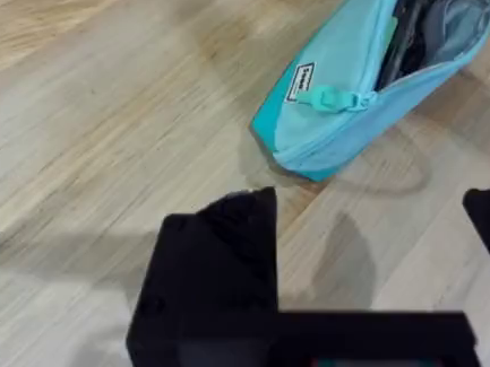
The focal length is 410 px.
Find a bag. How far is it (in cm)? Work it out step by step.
Position in the image: (403, 34)
Edges: (331, 16), (409, 110)
Size in pixels = sqrt((409 - 331)**2 + (110 - 16)**2) = 122 px
Physical size ~ 9.7 cm
Distance from the camera = focal length * physical size / size in pixels = 410 * 9.7 / 122 = 32.6 cm
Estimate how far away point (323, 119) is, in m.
0.28
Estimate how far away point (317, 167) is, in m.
0.31
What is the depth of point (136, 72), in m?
0.32
